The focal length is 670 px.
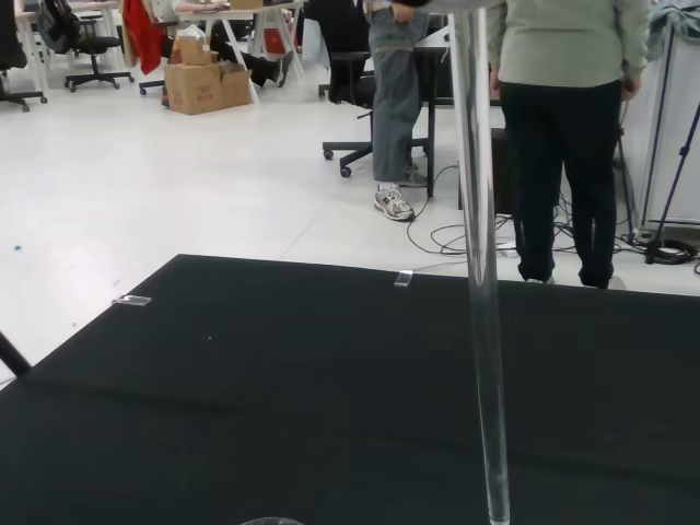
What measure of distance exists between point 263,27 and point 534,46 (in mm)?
4239

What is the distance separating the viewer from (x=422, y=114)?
172.65 inches

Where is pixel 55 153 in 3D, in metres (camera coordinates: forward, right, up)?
(4.263, -1.883, 0.697)

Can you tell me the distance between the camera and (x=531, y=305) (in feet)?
2.674

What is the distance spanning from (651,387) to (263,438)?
378mm

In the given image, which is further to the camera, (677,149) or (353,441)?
(677,149)

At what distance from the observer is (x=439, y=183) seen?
11.662ft

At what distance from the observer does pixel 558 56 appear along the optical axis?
179.2 cm

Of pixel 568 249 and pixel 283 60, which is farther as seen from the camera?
pixel 283 60

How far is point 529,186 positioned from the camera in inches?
81.94

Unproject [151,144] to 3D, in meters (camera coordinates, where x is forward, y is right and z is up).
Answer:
(4.416, -1.326, 0.783)

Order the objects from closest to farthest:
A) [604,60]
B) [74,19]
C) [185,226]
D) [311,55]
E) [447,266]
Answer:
[604,60] < [447,266] < [185,226] < [311,55] < [74,19]

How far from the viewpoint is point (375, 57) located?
9.859ft

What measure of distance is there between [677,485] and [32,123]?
5.392 metres

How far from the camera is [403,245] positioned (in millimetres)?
2850

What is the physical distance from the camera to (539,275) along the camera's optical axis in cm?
225.0

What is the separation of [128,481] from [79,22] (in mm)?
5974
